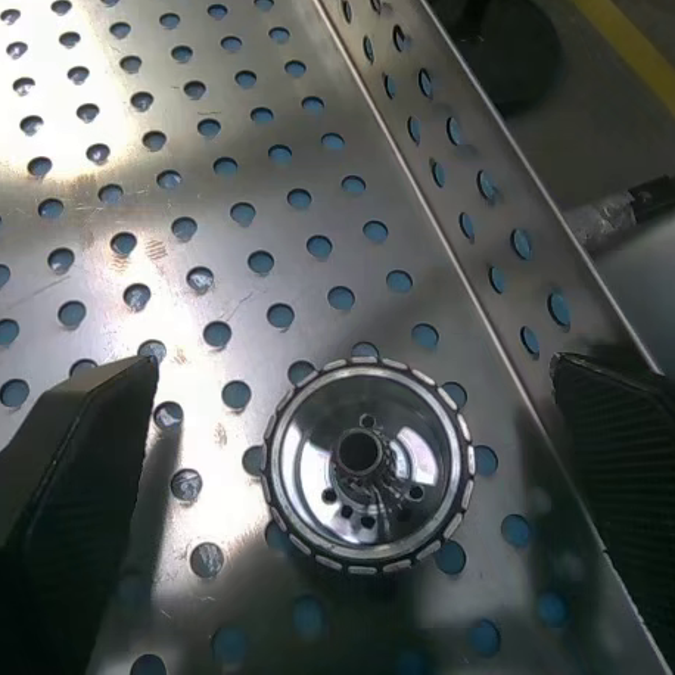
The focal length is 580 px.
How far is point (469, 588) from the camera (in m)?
0.108
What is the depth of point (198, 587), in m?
0.106
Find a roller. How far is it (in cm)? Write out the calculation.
Pixel: (369, 464)
Opposite edges: (367, 357), (367, 574)
Apparent size = 574 − 357 = 217 px
True size ≈ 3.5 cm
Distance from the camera = focal length × true size ÷ apparent size = 580 × 3.5 ÷ 217 = 9.4 cm
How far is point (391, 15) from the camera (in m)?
0.138
